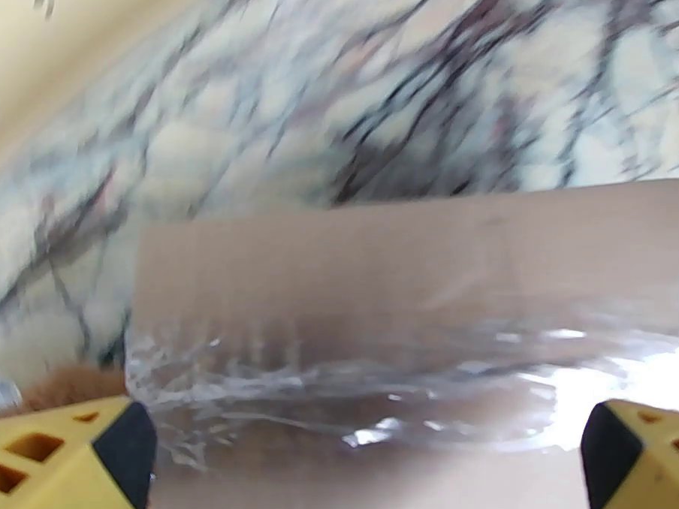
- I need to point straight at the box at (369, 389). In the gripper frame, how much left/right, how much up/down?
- Right: 0.7 cm, down: 3.8 cm.
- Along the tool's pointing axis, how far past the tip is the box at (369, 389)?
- 4.0 cm.
